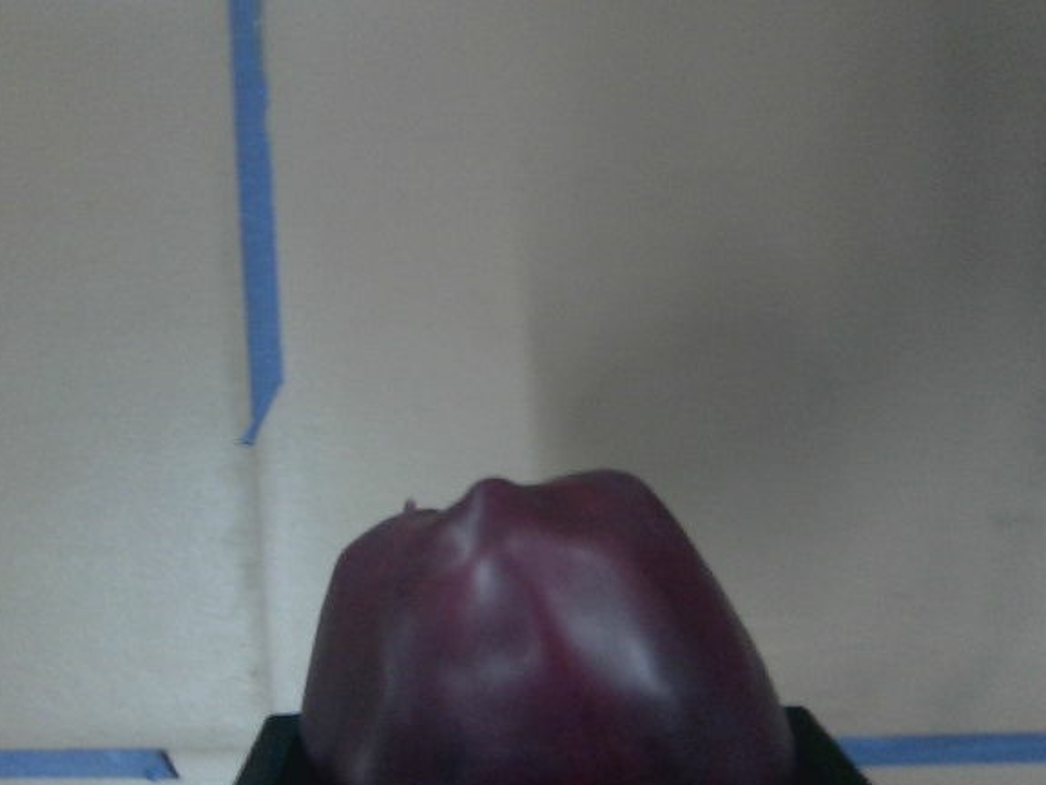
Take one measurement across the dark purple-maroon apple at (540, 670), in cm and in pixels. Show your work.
Real size ≈ 9.8 cm
Edges: (309, 670), (765, 670)
Apparent size = 765 - 309 = 456 px
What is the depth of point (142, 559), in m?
0.253
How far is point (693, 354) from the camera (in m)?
0.235
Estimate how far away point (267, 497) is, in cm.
24.8
